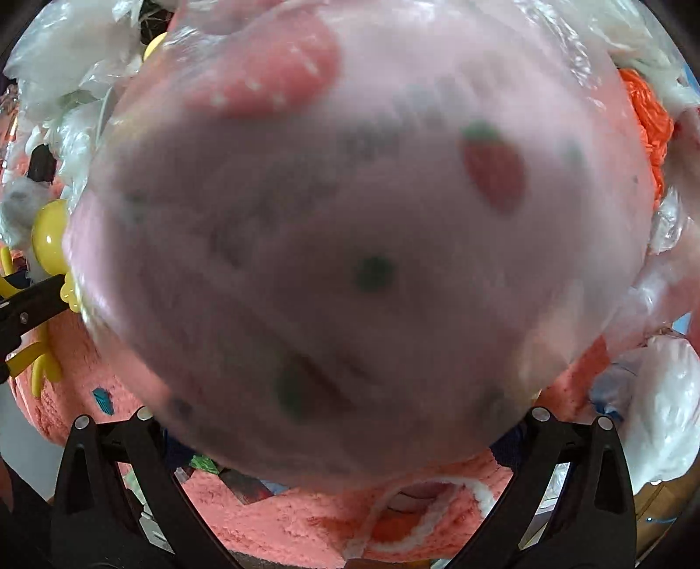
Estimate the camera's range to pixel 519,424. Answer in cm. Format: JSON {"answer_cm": 6.7}
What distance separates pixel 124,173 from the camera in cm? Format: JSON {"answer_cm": 6.5}
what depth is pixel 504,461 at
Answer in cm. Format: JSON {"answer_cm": 6.9}
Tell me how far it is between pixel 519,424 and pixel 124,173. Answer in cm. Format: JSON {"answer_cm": 16.0}
